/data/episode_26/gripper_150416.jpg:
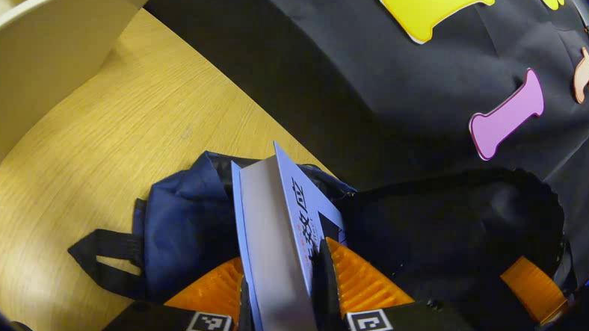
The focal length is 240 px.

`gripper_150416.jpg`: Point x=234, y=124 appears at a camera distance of 0.369 m.
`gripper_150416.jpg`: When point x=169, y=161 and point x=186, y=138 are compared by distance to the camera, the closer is point x=169, y=161.
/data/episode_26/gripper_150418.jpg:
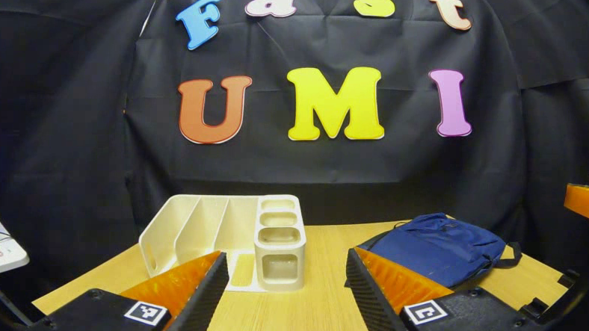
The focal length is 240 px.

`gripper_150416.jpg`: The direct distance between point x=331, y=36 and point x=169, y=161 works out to 0.355 m.
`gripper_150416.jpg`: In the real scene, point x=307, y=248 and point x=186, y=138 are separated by 0.221 m, point to point.
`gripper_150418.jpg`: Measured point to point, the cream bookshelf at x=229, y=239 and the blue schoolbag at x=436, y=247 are 0.522 m apart.
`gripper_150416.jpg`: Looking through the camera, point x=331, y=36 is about 0.364 m away.
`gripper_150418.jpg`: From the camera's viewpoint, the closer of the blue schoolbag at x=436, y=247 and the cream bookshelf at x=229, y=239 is the blue schoolbag.
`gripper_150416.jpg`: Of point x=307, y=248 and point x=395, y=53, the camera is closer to point x=307, y=248.
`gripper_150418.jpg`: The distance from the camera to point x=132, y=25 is 0.755 m.
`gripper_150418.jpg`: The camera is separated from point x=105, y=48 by 0.659 m.
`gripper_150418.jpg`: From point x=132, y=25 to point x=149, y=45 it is 0.184 m.
